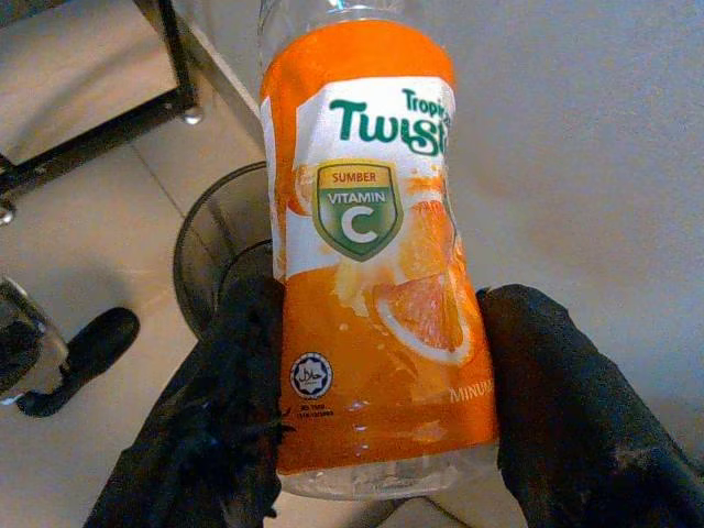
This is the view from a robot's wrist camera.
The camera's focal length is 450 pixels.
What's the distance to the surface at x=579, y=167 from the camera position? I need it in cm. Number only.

29.1

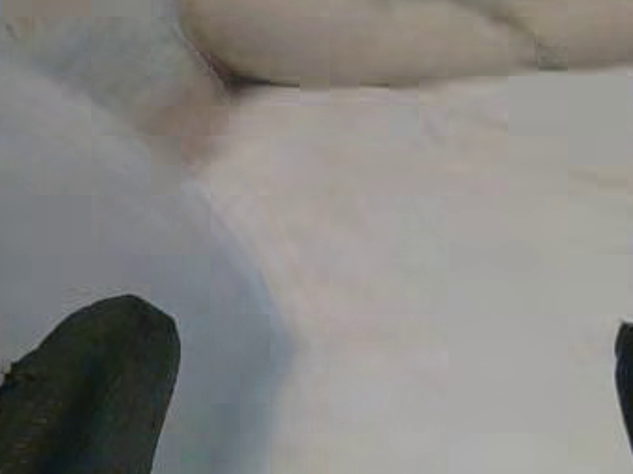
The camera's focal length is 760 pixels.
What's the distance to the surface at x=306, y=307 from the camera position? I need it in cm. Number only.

54.8

